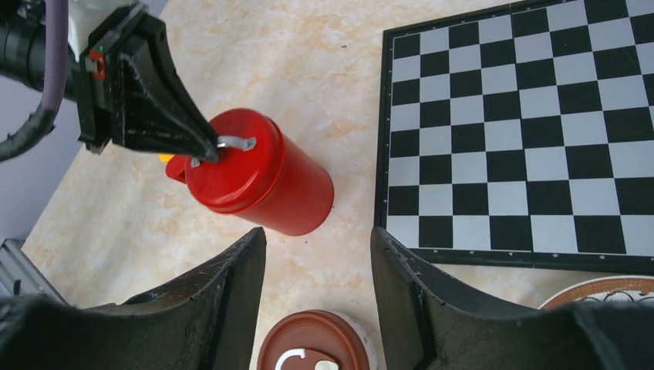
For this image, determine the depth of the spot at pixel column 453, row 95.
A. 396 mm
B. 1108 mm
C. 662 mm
A

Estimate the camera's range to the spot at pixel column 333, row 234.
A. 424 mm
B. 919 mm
A

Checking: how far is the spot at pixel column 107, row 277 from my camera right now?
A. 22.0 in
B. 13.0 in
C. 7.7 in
A

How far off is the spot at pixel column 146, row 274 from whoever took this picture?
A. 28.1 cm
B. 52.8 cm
B

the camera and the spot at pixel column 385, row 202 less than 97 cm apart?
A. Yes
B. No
A

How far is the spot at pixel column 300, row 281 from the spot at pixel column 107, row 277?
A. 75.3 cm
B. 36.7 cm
B

